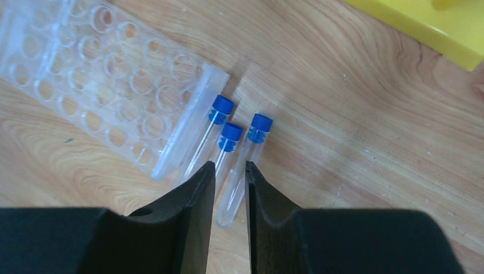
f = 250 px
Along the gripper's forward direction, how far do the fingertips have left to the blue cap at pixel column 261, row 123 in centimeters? approximately 2.6 centimeters
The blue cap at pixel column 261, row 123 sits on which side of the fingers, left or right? right
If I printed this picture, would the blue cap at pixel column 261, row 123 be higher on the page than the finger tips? yes
